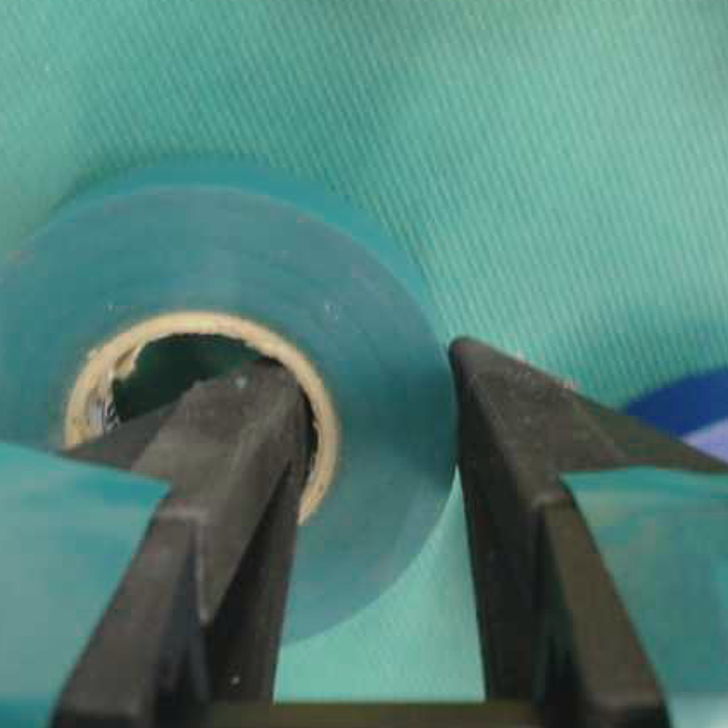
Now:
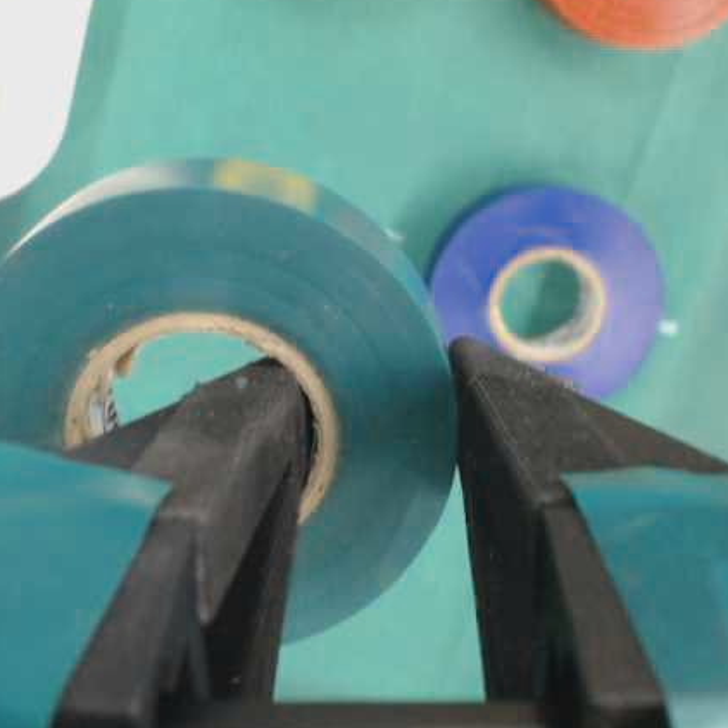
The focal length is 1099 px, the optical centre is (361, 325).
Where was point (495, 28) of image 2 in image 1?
[722, 66]
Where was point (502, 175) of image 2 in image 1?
[702, 354]
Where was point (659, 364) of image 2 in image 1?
out of view
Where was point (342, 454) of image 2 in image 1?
moved
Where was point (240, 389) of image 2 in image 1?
on the gripper
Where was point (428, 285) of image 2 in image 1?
hidden
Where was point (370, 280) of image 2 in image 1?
moved
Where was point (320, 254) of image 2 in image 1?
moved
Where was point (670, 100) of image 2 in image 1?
out of view
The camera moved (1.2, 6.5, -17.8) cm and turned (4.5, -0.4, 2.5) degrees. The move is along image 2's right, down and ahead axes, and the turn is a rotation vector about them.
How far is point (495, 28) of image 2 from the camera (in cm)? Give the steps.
Same point in image 1: (722, 66)
Lens distortion: small
Corrected for the turn = (722, 66) rotated by (-4.5, 0.4, -2.5) degrees = (715, 140)
Parallax in x = 715 − 495 = 220 px
Pixels from centre = 715 − 361 = 354 px
Depth = (focal length × move right − pixels from centre × move ahead) ÷ parallax = (1099 × 1.2 − 354 × (-17.8)) ÷ 220 = (1318.8 − (-6301.2)) ÷ 220 = 7620 ÷ 220 = 34.6 cm
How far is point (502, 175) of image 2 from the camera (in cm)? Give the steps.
Same point in image 1: (702, 354)
Lens distortion: small
Corrected for the turn = (702, 354) rotated by (-4.5, 0.4, -2.5) degrees = (715, 426)
Parallax in y = 426 − 175 = 251 px
Pixels from centre = 426 − 325 = 101 px
Depth = (focal length × move down − pixels from centre × move ahead) ÷ parallax = (1099 × 6.5 − 101 × (-17.8)) ÷ 251 = (7143.5 − (-1797.8)) ÷ 251 = 8941.3 ÷ 251 = 35.6 cm
